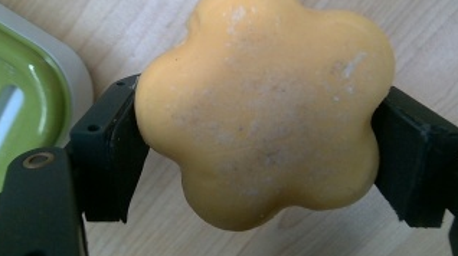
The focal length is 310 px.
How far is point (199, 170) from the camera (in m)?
0.07
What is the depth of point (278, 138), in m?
0.07
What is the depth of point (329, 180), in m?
0.08
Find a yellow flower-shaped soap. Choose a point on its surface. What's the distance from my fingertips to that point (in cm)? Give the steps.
Where the fingertips would meet: pixel (245, 110), depth ≈ 11.2 cm
Yellow flower-shaped soap: pixel (258, 98), depth ≈ 7.0 cm
Ahead = object depth − fingertip depth = 7.0 − 11.2 = -4.2 cm
Right of the fingertips ≈ -0.1 cm
Down from the fingertips ≈ -0.5 cm
Total distance = √(ahead² + right² + down²) = √((-4.2)² + (-0.1)² + (-0.5)²) = 4.2 cm
